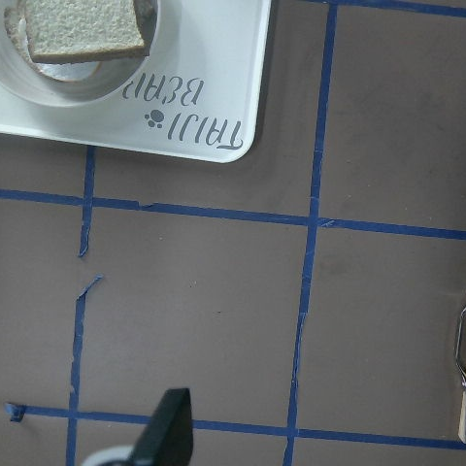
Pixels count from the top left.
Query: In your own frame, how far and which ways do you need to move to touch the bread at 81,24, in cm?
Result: 21.7 to the left, 22.7 up, 30.0 forward
